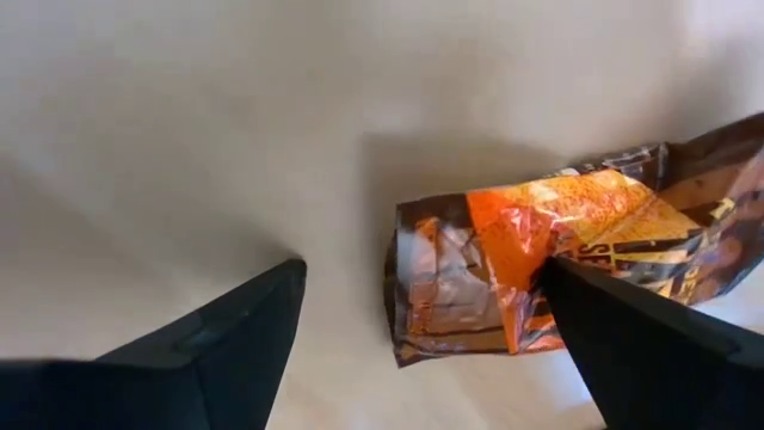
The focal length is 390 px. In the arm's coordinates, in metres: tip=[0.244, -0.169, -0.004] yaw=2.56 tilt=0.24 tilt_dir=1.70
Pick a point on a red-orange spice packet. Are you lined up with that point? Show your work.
Red-orange spice packet: pixel (538, 239)
Going straight down, the gripper lands at: (418, 280)
Offset right in the image: about 0.028 m
Offset up in the image: about 0.015 m
Image right, in the arm's axes = (cos(yaw), sin(yaw)) = (cos(2.56), sin(2.56)) = (-0.836, 0.549)
Image up, in the arm's axes = (-sin(yaw), cos(yaw)) = (-0.549, -0.836)
Move = offset right * image right + offset up * image up = 0.028 * (-0.836, 0.549) + 0.015 * (-0.549, -0.836) = (-0.032, 0.003) m
Goal = tip + move = (0.244, -0.169) + (-0.032, 0.003) = (0.212, -0.166) m
Distance to move = sqrt((-0.032)^2 + 0.003^2) = 0.032 m
Lined up (within 0.02 m)? 0.032 >= 0.02, so no
